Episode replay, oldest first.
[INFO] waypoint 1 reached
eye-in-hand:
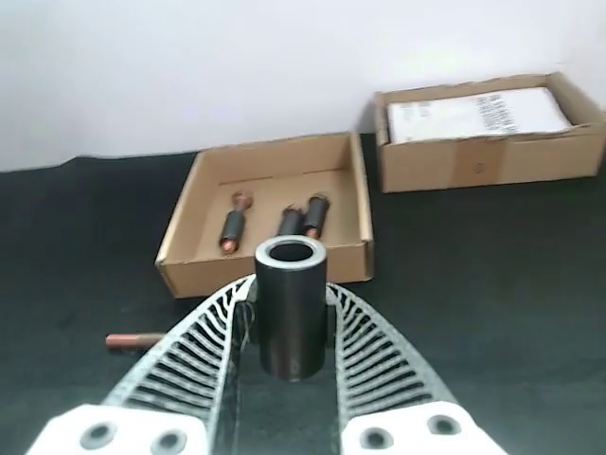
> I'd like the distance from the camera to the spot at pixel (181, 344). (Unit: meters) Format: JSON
{"estimate_m": 0.101}
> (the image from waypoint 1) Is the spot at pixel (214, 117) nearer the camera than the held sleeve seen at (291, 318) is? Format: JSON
{"estimate": false}
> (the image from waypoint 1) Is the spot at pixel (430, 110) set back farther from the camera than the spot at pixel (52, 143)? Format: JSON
{"estimate": false}
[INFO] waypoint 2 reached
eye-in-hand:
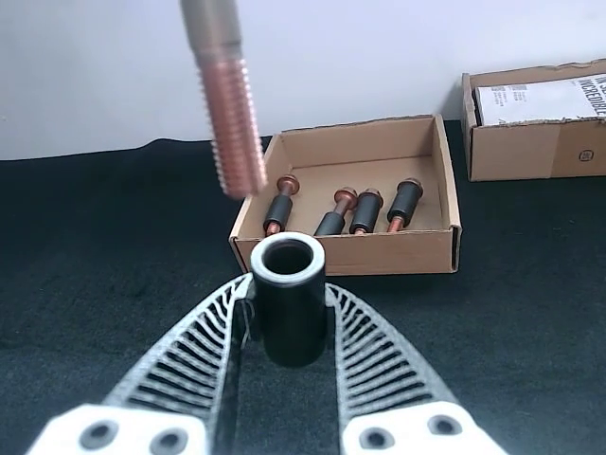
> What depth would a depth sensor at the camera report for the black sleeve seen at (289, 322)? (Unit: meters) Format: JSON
{"estimate_m": 0.120}
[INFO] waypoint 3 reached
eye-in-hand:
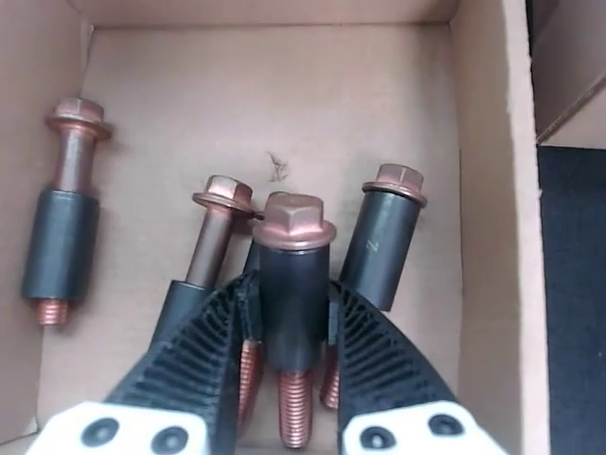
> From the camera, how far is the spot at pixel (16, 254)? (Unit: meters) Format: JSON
{"estimate_m": 0.146}
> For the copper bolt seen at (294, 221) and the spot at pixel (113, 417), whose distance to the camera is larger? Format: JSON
{"estimate": "copper bolt seen at (294, 221)"}
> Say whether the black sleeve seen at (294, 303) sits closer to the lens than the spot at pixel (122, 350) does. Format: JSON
{"estimate": true}
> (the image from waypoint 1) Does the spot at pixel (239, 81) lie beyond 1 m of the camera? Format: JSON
{"estimate": false}
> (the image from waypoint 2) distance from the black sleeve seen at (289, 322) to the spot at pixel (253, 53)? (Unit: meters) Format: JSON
{"estimate_m": 0.384}
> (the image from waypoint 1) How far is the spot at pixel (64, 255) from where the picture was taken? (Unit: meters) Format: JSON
{"estimate_m": 0.400}
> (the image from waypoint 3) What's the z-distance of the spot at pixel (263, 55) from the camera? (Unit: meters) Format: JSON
{"estimate_m": 0.174}
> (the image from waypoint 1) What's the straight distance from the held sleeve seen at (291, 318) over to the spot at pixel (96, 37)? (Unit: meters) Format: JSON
{"estimate_m": 0.431}
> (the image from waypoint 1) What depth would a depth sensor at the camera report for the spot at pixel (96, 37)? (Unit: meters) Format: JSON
{"estimate_m": 0.433}
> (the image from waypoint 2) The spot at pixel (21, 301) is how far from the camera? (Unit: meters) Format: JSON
{"estimate_m": 0.363}
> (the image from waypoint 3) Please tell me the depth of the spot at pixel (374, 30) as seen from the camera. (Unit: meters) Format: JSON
{"estimate_m": 0.172}
